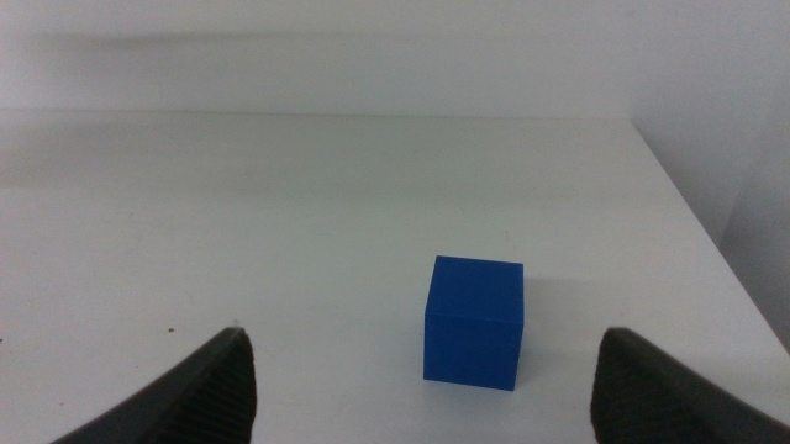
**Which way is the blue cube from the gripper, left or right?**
Right

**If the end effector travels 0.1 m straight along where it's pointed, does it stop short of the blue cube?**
Yes

